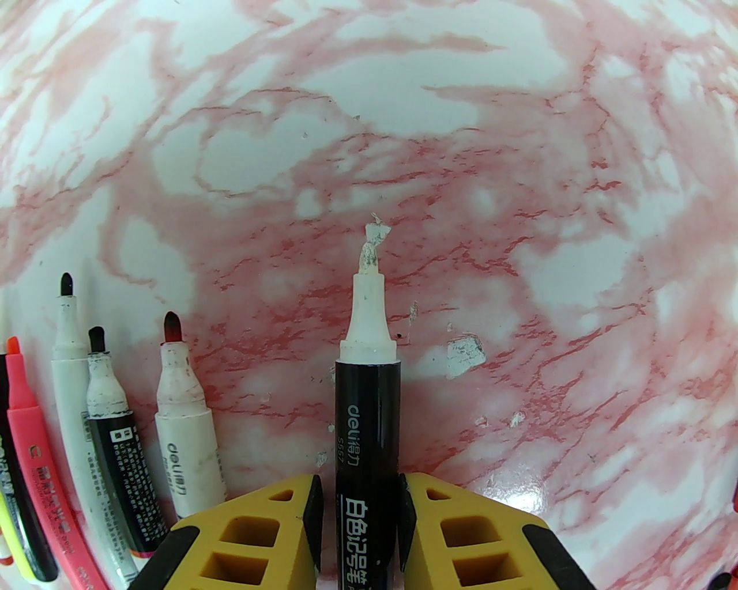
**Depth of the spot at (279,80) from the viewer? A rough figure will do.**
10 centimeters

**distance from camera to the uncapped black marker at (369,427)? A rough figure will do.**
8 centimeters

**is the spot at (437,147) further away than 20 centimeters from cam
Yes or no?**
no

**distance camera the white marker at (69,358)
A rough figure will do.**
9 centimeters

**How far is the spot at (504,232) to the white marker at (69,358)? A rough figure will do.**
13 centimeters

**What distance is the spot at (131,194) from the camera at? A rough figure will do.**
10 centimeters

